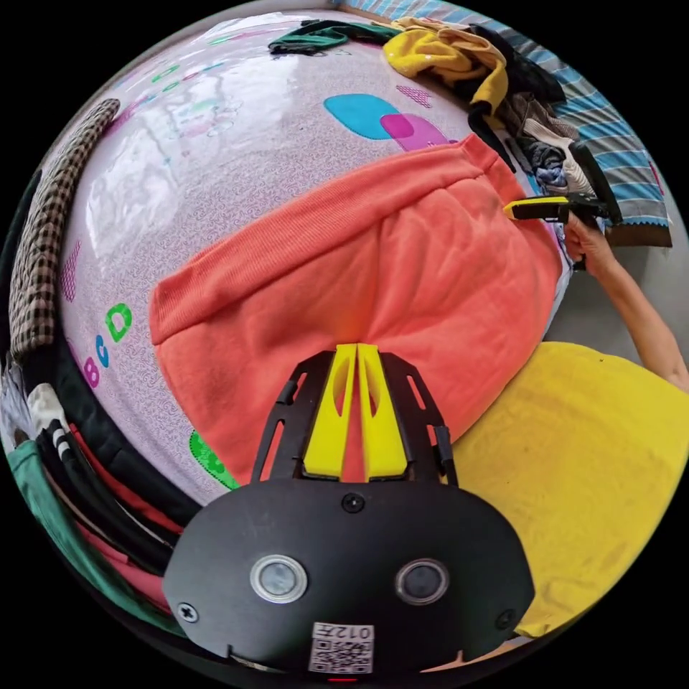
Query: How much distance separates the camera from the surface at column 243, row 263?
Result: Looks like 13.1 centimetres.
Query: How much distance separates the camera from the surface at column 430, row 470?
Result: Looks like 5.9 centimetres.
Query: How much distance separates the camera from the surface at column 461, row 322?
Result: Looks like 17.7 centimetres.
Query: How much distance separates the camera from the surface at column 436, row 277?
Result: Looks like 16.8 centimetres.
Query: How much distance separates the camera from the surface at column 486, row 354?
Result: Looks like 18.3 centimetres.
